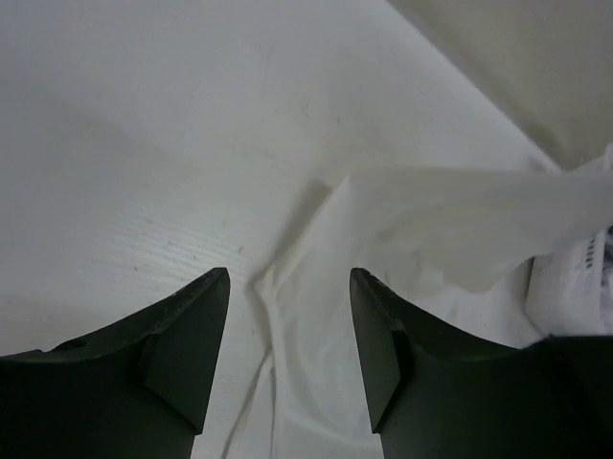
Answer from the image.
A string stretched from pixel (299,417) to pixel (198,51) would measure thirty centimetres.
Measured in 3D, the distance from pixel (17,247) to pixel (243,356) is sixteen centimetres.
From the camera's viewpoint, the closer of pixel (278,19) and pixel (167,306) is pixel (167,306).
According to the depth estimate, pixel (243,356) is twenty-eight centimetres from the camera.
